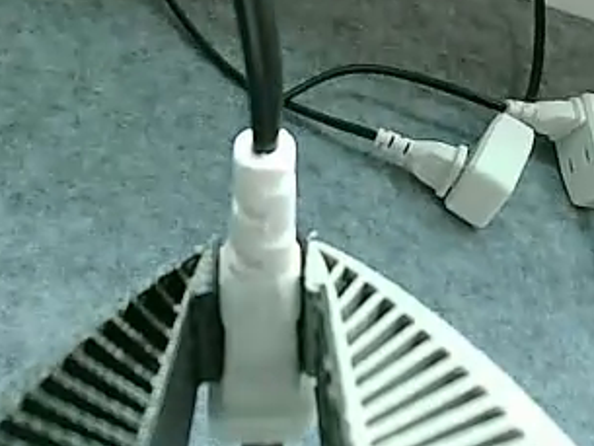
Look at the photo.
### For point (34, 232) and point (557, 203), whose distance to the camera is larger?
(A) point (557, 203)
(B) point (34, 232)
A

### Along the viewing direction, how far away is point (581, 240)?
(A) 124 cm
(B) 59 cm
(C) 40 cm
(D) 85 cm
C

### which is deeper point (413, 396) or point (236, 113)
(A) point (236, 113)
(B) point (413, 396)
A

### Could you estimate how far point (441, 244) is from the camera?
(A) 22 cm
(B) 13 cm
(C) 37 cm
C

